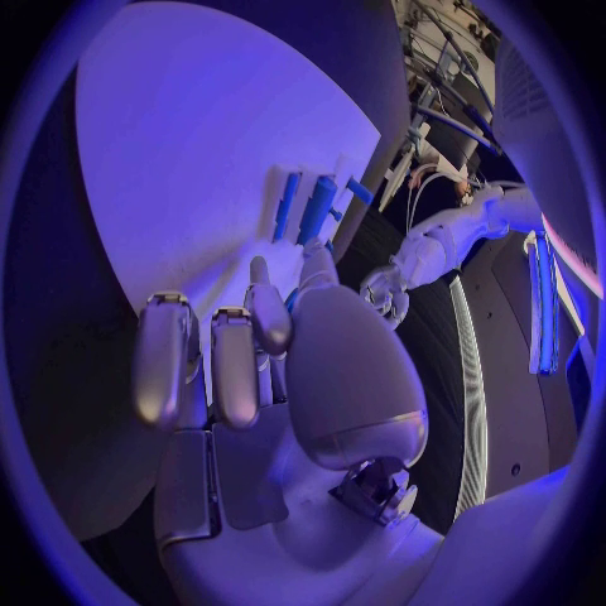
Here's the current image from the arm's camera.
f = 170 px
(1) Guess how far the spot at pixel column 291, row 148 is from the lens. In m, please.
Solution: 0.11 m
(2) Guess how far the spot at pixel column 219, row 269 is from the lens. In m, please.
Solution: 0.13 m
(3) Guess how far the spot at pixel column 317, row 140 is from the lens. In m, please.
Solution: 0.13 m
